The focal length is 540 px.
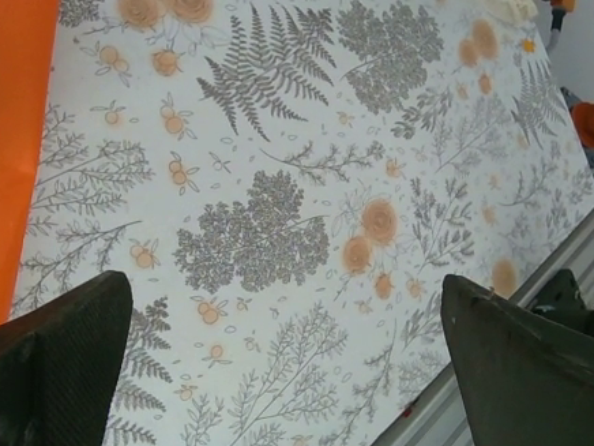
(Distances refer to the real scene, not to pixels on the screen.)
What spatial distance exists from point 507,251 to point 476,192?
74 millimetres

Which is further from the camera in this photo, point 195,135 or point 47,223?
point 195,135

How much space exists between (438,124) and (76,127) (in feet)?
1.14

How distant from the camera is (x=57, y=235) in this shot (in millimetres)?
311

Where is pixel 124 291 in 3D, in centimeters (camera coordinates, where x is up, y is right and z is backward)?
(-1.9, -4.8, -14.8)

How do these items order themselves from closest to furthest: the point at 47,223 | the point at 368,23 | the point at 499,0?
1. the point at 47,223
2. the point at 368,23
3. the point at 499,0

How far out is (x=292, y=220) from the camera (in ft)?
1.35

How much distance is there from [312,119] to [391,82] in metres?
0.11

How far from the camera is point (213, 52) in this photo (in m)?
0.39

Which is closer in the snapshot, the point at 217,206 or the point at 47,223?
the point at 47,223

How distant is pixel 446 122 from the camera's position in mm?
539

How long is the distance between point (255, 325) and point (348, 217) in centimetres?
12.4

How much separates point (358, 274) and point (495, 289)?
18.4cm

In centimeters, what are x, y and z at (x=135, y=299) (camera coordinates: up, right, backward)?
(-4.8, -10.2, -33.3)

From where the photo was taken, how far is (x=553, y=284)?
601 millimetres

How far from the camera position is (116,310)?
0.14 meters

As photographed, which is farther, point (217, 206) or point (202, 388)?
point (217, 206)

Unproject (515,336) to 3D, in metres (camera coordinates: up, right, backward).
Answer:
(-0.021, 0.041, -0.101)

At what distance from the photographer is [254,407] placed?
372 mm

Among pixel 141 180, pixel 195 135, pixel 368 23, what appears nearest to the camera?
pixel 141 180

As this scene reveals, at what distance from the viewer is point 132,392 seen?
325 millimetres

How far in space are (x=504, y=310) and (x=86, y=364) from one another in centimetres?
9.1

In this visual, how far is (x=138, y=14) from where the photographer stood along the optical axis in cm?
35.9
